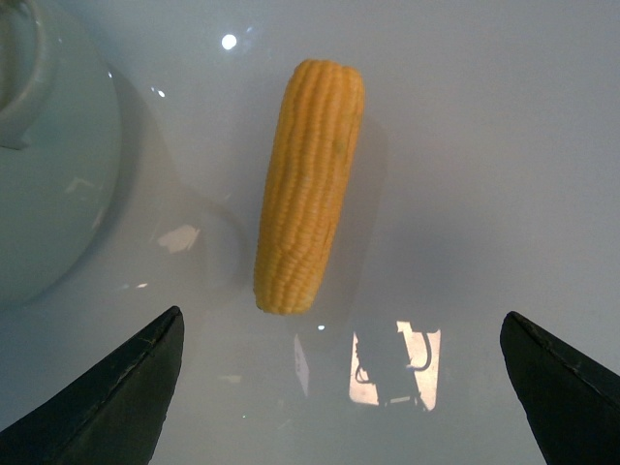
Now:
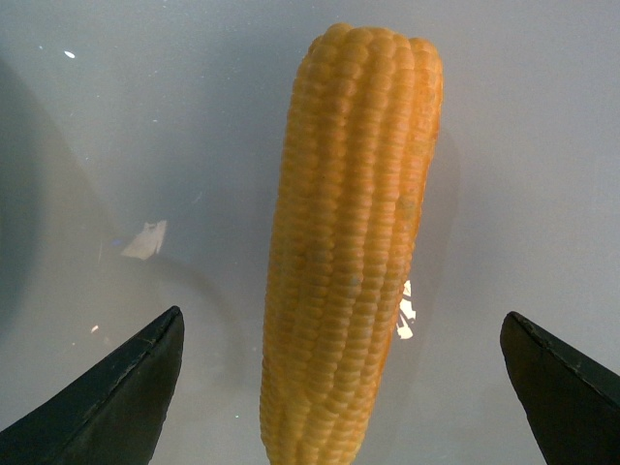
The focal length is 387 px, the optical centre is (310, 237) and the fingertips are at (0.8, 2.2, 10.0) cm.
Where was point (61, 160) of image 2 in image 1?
[153, 145]
